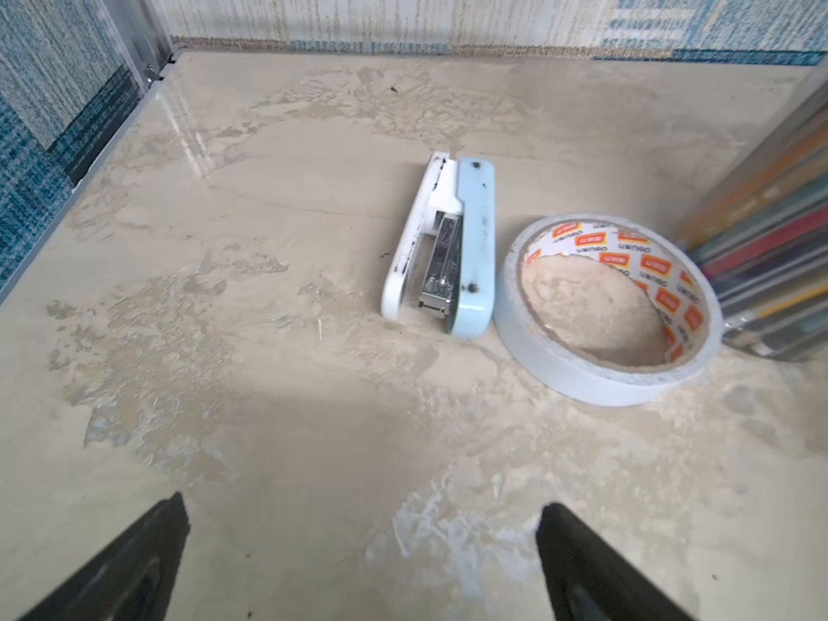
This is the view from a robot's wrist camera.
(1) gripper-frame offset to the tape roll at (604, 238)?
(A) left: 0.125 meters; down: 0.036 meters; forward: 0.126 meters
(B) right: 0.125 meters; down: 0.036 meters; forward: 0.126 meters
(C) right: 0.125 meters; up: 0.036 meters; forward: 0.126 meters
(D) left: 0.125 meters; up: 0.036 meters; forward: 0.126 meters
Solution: (C) right: 0.125 meters; up: 0.036 meters; forward: 0.126 meters
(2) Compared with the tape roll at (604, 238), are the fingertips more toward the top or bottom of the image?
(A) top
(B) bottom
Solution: (B) bottom
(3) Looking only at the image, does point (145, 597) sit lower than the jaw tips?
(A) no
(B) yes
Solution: (B) yes
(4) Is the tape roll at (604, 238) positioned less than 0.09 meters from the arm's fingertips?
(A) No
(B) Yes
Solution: (A) No
